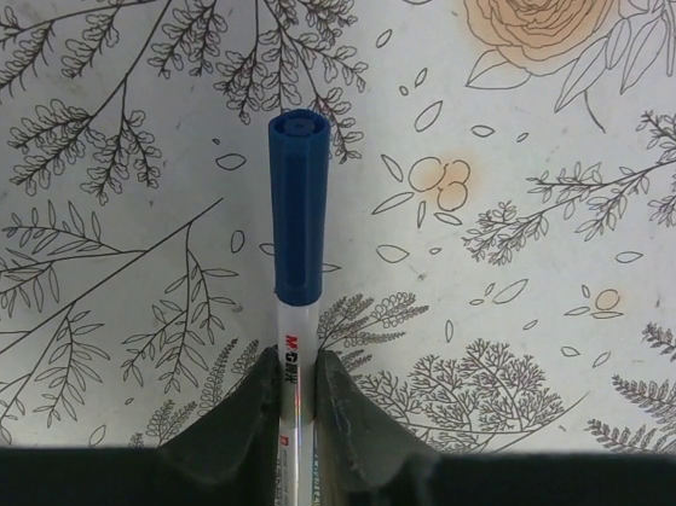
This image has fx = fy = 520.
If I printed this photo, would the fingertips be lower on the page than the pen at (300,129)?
yes
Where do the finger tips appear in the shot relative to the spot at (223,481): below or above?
above
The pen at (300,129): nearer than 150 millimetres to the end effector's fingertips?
yes
